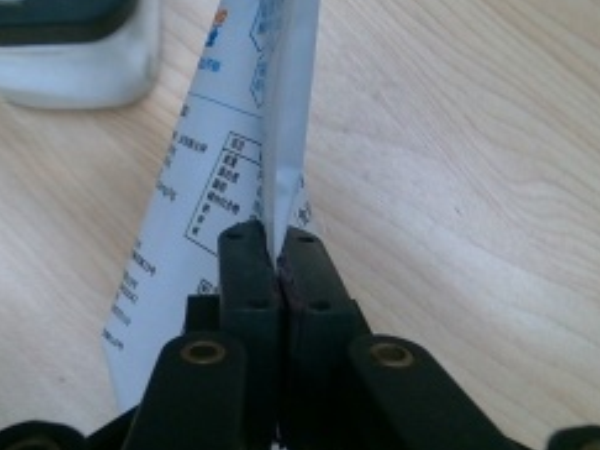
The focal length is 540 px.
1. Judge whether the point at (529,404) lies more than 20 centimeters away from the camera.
yep
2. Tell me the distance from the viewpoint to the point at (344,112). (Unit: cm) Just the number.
23.5
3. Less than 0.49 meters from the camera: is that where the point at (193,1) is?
yep
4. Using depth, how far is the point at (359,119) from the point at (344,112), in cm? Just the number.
0.7
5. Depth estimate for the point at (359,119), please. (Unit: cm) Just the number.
23.5
